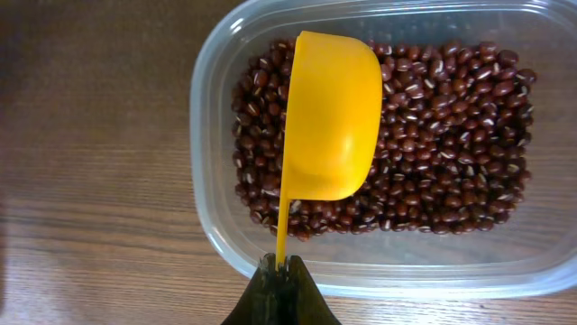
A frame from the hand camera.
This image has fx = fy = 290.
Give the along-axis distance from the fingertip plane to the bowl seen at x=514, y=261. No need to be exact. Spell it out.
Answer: Sixty-five millimetres.
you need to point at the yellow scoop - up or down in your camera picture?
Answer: Up.
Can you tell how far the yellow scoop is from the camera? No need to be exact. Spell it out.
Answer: Eighty-nine millimetres.
